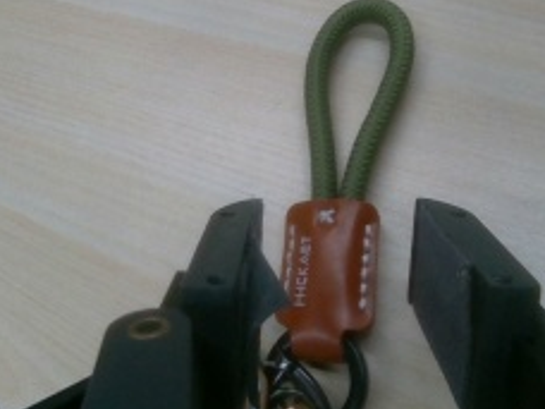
> Next, the distance between the keychain located at (331, 266) and the surface at (216, 10). Use mm. If something is missing from the image, reply null.
Around 103 millimetres.
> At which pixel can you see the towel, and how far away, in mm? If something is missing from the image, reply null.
null
> Give the depth of the surface at (362, 295) relative to the camera. Use mm.
Around 125 millimetres.
> Not the pixel distance, the real one: how far is the surface at (438, 295) from the surface at (266, 20) in mm?
Around 118 millimetres.
